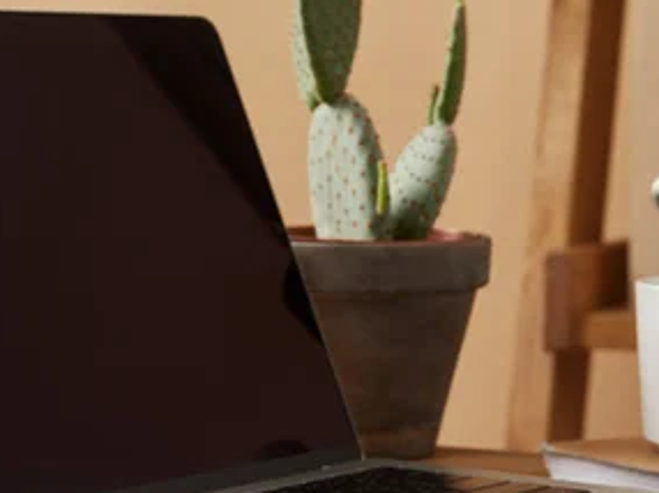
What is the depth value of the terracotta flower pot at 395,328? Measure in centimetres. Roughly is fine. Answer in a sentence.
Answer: The range from the camera to the terracotta flower pot at 395,328 is 126 cm.
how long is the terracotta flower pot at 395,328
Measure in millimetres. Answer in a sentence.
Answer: The actual length of the terracotta flower pot at 395,328 is close to 95 mm.
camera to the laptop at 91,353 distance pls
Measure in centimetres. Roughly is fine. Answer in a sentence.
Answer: The z-distance from the camera to the laptop at 91,353 is 111 cm.
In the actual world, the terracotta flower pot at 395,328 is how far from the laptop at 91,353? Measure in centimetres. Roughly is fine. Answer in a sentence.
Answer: The real-world distance between the terracotta flower pot at 395,328 and the laptop at 91,353 is approximately 19 cm.
